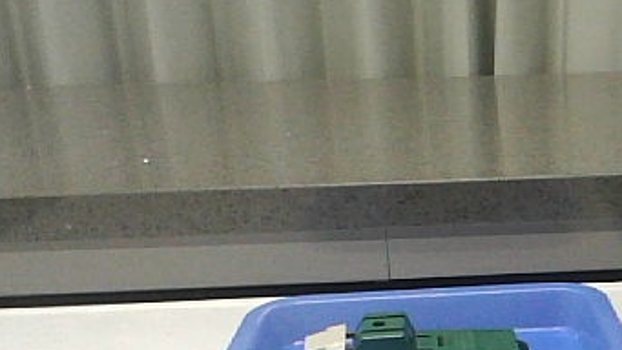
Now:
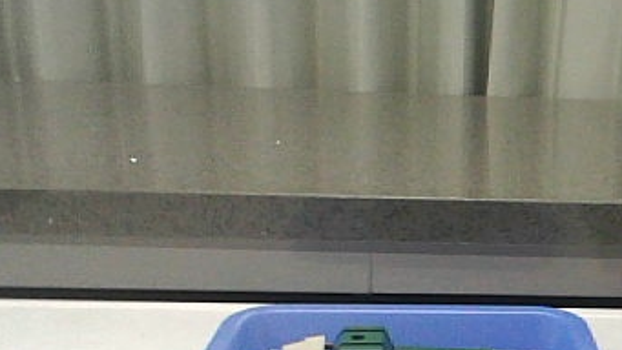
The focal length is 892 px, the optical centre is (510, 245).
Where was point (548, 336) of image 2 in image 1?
[569, 312]
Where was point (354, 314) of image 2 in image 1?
[374, 301]
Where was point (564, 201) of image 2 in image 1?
[578, 176]
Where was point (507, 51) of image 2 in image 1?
[513, 30]
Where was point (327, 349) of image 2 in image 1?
[349, 337]
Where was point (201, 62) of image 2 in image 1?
[208, 61]
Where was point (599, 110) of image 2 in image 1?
[608, 83]
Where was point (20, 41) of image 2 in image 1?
[29, 51]
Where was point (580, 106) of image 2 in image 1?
[589, 80]
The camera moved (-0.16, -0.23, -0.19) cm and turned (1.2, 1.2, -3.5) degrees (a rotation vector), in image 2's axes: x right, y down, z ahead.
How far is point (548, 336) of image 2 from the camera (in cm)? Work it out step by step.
In image 1: (569, 312)
Lens distortion: small
With the camera's turn undone = (569, 312) rotated by (-1.2, -1.2, 3.5) degrees = (546, 334)
Parallax in x = 546 - 548 = -2 px, too small to triangulate
Depth by eye ≈ 67.2 cm
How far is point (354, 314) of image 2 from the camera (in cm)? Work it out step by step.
In image 1: (374, 301)
Lens distortion: small
With the camera's turn undone = (374, 301) rotated by (-1.2, -1.2, 3.5) degrees = (351, 311)
Parallax in x = 351 - 354 = -3 px, too small to triangulate
Depth by eye ≈ 66.3 cm
